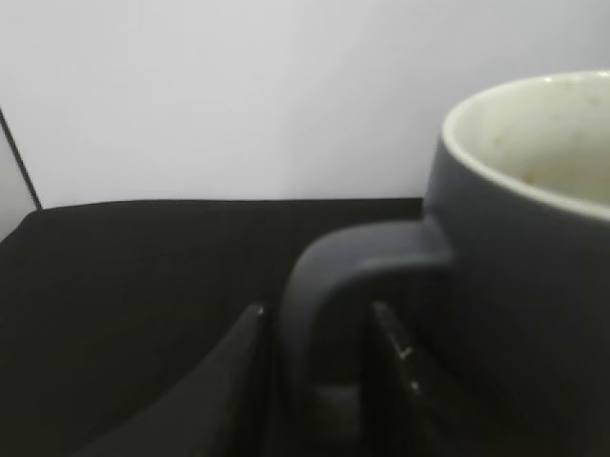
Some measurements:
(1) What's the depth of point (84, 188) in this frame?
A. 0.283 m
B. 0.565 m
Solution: A.
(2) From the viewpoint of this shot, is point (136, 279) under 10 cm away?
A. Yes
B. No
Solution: B.
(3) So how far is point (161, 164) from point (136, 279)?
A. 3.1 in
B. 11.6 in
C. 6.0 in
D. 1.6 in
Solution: A.
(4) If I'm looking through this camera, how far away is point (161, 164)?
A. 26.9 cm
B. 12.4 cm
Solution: A.
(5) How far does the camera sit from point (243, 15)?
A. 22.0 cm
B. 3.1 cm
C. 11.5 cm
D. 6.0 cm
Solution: A.
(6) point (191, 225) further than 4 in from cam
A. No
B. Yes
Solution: B.
